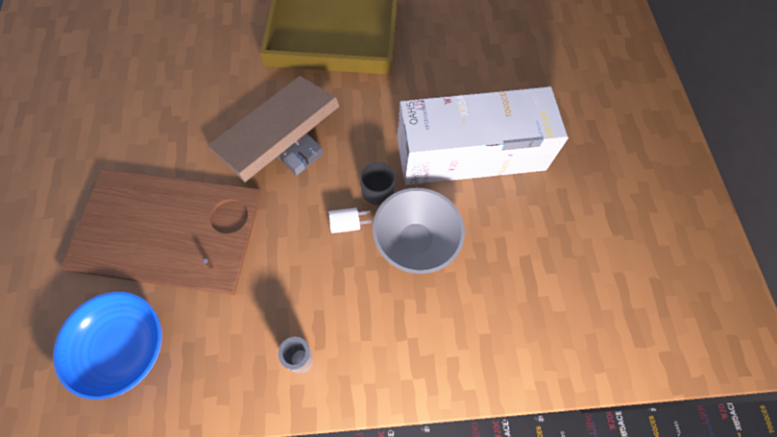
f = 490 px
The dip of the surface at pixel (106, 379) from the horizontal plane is 28 degrees.
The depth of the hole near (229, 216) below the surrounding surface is 0.007 m.
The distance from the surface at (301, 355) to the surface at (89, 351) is 0.246 m.
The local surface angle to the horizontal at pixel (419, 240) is 0 degrees.
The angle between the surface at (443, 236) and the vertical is 45 degrees.
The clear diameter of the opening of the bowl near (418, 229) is 0.104 m.
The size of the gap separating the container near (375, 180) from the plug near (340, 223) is 0.016 m.
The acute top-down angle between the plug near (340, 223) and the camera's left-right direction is 9 degrees.
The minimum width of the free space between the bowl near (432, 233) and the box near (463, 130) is 0.023 m.
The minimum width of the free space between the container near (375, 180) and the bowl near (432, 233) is 0.008 m.
